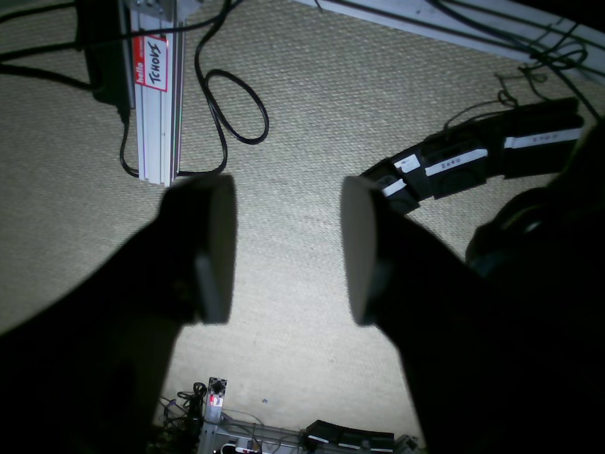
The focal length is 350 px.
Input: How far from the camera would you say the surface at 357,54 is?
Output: 0.565 m
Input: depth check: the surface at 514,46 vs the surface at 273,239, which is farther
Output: the surface at 273,239
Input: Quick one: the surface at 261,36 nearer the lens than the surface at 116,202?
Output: yes
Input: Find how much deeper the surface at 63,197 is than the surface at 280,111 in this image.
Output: 0.168 m
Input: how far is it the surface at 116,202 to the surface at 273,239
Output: 0.383 m
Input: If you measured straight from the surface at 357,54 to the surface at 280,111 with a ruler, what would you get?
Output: 0.161 m
